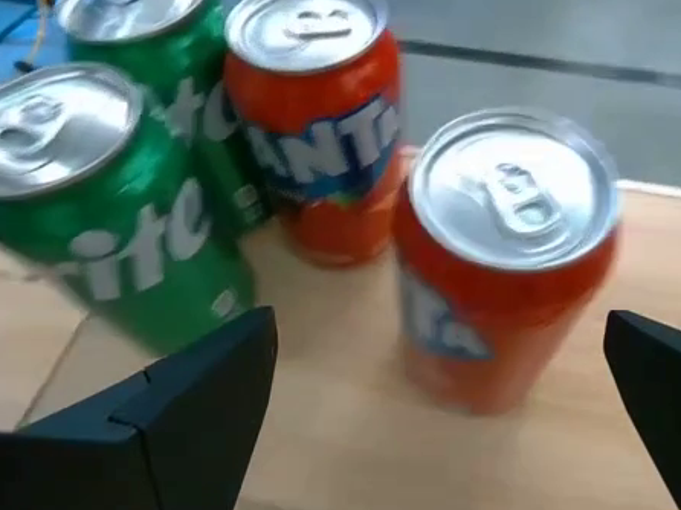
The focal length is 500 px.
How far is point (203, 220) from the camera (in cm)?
18.0
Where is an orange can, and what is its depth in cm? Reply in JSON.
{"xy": [315, 113], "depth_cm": 16.7}
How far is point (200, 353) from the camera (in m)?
0.08
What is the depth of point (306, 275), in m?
0.25
